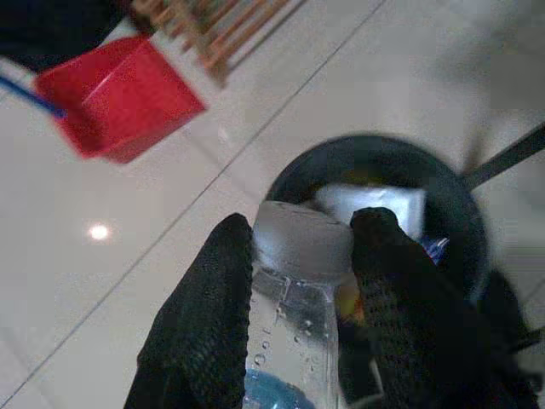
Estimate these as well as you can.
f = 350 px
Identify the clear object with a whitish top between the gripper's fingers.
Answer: It is a clear plastic bottle with a whitish cap.
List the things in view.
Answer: There is a clear bottle held by black gripper fingers, a dark round bin with wrappers in it, a red dustpan, a blue handle, a slatted wooden item and a dark object in the corner.
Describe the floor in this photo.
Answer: Shiny, pale tiled floor
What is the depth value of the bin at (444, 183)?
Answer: Approx. 41.9 centimeters.
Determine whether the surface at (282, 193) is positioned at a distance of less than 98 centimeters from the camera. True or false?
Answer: True.
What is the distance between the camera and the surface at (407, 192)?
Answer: Approx. 47.4 centimeters.
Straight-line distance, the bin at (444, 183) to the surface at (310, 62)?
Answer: Approx. 41.7 centimeters.
